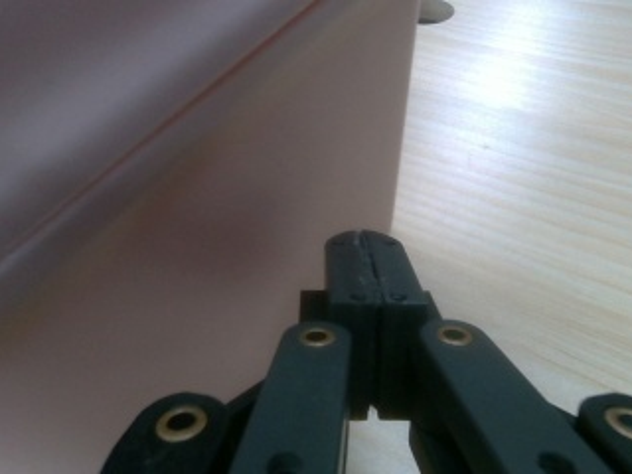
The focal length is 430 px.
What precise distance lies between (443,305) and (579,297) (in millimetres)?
57

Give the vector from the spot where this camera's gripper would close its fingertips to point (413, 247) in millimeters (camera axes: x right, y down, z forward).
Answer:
(36, -1, 87)

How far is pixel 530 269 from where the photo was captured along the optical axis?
0.19m

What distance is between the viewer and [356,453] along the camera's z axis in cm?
14.7

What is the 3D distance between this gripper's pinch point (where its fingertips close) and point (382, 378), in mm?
39

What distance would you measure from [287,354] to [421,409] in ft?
0.08

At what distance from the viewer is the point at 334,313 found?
0.08m

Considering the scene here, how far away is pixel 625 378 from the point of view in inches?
6.14

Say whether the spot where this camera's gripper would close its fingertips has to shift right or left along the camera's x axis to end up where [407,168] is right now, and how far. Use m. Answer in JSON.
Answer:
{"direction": "right", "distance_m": 0.040}

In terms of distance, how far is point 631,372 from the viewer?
0.16m

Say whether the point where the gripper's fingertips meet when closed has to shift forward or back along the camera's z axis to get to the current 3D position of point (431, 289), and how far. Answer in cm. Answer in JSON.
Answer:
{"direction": "forward", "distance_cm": 7.2}

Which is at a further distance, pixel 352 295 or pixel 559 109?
pixel 559 109

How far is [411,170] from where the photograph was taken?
0.23 meters

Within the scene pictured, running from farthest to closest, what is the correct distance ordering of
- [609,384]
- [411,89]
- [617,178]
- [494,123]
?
1. [411,89]
2. [494,123]
3. [617,178]
4. [609,384]

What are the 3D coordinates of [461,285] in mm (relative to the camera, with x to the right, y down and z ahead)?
(63, 21, 185)

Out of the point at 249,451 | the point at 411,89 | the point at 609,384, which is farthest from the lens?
the point at 411,89

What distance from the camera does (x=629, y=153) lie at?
9.00 inches

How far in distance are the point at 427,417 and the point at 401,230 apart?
0.467 feet

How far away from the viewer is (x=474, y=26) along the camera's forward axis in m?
0.32

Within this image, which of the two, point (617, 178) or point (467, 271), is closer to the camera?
point (467, 271)

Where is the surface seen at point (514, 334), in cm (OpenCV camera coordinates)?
(7.9, 3.9, 16.9)

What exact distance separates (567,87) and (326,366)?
28.2 cm

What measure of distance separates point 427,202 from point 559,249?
64 millimetres

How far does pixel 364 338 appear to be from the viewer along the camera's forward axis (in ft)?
0.26

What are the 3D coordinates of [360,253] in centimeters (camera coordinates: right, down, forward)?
(1.0, 0.4, 10.0)

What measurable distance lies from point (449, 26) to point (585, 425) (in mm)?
337

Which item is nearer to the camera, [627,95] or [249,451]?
[249,451]
